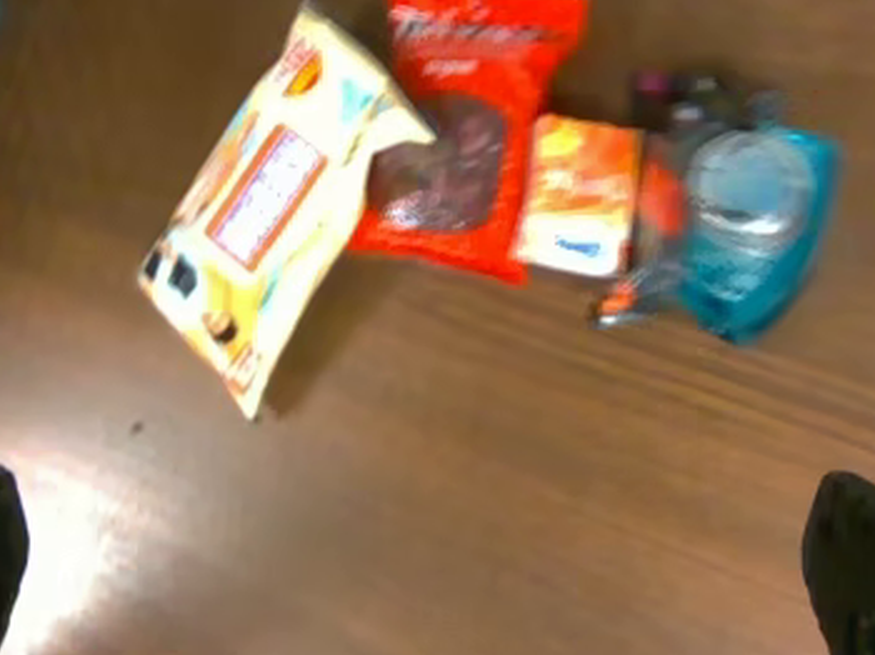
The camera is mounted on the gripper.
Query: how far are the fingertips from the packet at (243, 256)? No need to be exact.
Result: 389 mm from the fingertips.
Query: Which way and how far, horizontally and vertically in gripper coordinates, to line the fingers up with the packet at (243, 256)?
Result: Move the gripper 99 mm to the left and 145 mm down.
